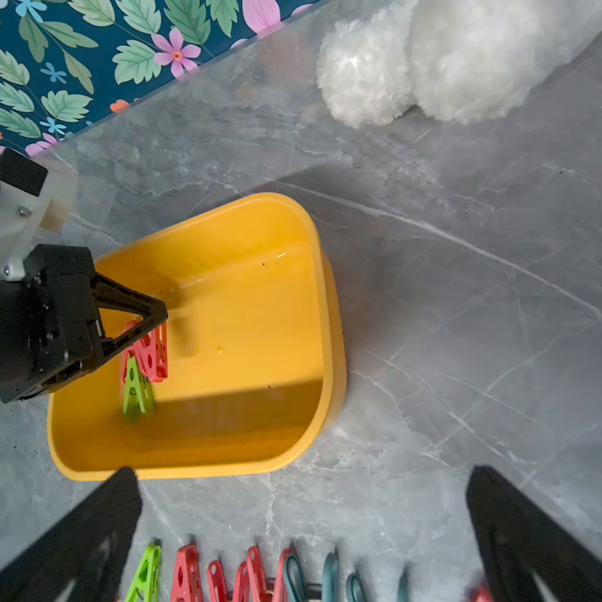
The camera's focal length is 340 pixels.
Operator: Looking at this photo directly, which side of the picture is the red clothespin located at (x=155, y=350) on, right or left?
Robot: left
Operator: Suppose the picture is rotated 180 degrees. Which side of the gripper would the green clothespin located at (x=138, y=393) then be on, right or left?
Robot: right
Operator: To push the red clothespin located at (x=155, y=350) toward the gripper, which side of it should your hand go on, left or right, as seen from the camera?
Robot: left
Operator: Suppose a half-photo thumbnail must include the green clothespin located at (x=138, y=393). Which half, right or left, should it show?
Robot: left
